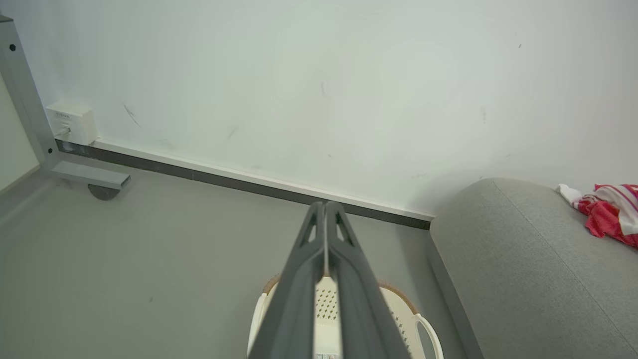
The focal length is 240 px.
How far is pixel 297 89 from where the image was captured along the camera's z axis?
0.612 metres

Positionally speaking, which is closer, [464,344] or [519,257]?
[519,257]

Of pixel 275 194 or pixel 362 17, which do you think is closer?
pixel 362 17

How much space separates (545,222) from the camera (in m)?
0.472

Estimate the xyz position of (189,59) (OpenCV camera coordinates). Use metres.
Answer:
(-0.306, -0.309, 0.573)

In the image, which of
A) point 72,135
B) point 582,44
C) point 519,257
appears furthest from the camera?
point 72,135

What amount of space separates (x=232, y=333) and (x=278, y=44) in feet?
2.059

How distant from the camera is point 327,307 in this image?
51.3 cm

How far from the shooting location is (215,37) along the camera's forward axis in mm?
544

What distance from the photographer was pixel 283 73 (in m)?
0.589

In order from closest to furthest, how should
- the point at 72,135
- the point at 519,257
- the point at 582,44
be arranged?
the point at 519,257 → the point at 582,44 → the point at 72,135

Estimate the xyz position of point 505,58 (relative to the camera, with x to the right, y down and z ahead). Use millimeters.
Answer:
(447, -311, 559)

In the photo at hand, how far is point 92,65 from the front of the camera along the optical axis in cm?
57.8

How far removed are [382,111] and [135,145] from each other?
71.8 centimetres

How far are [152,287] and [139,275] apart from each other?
1.68 inches

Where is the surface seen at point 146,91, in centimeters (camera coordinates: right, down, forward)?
(-44.3, -25.1, 61.8)

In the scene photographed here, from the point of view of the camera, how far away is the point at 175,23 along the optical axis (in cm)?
52.7

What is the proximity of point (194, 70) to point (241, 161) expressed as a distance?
26.9cm

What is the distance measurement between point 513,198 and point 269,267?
595mm

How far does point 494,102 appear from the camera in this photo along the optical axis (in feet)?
2.047

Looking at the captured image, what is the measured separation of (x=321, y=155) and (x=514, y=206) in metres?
0.489

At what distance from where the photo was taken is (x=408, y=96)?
62.0 centimetres
